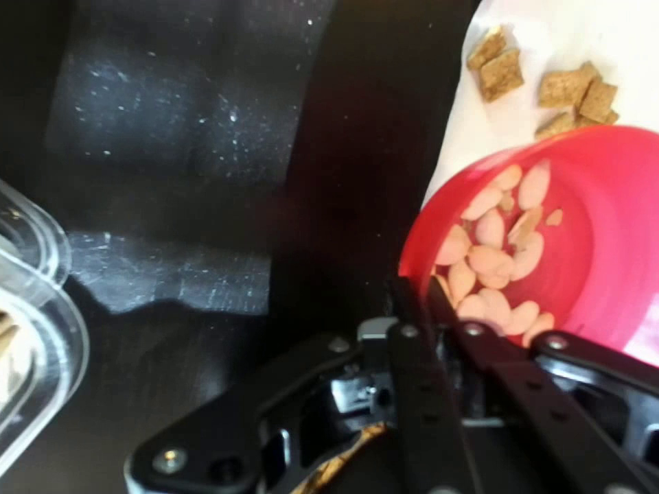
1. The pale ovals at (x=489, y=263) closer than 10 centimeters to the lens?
no
